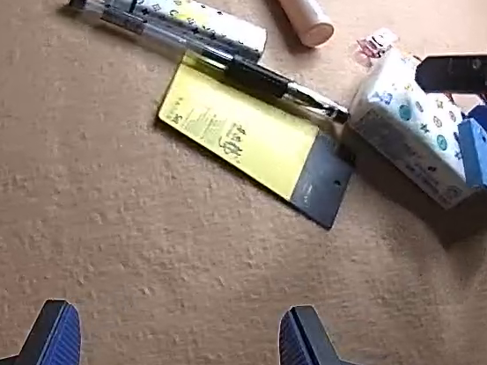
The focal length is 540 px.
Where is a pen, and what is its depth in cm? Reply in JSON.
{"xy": [262, 83], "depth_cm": 25.8}
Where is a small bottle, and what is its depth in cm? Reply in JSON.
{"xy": [301, 7], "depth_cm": 28.1}
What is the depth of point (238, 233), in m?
0.221
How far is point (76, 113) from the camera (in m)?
0.224
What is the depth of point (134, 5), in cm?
25.2
